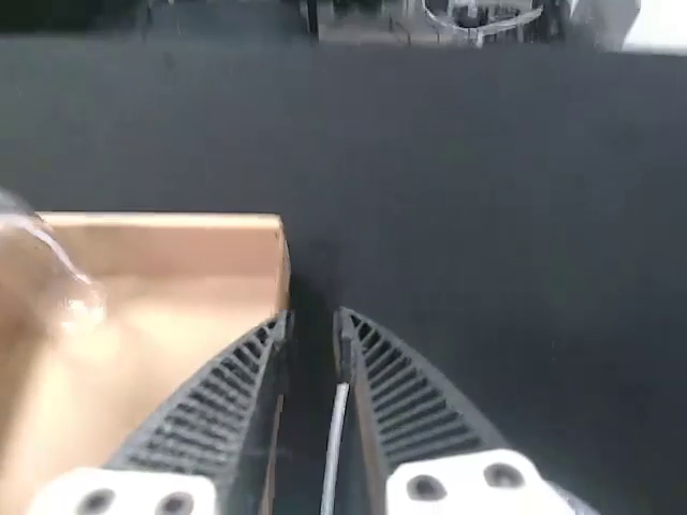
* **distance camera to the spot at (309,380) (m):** 0.25
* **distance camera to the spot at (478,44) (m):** 0.36
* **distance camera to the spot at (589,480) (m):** 0.22
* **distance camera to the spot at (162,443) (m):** 0.09
